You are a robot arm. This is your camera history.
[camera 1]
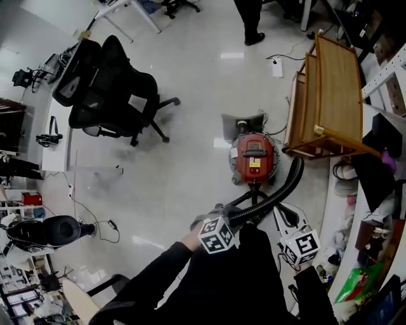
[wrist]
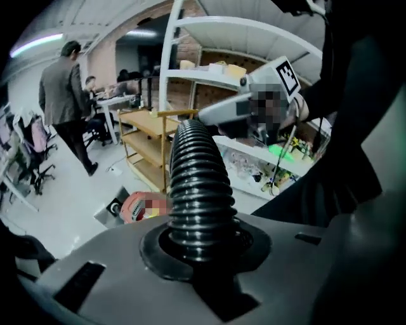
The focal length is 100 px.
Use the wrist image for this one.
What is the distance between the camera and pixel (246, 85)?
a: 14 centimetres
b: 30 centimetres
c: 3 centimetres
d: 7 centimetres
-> a: 14 centimetres
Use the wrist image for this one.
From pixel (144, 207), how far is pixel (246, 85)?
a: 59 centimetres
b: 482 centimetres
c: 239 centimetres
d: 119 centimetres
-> a: 59 centimetres
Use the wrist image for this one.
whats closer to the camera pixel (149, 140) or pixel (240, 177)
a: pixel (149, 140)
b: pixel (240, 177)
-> a: pixel (149, 140)
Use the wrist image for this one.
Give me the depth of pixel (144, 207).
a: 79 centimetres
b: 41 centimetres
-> b: 41 centimetres
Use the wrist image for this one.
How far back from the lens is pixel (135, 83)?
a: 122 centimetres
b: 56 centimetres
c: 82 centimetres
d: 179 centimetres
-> a: 122 centimetres
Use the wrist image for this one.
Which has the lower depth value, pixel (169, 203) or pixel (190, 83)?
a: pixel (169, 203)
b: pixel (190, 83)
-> a: pixel (169, 203)
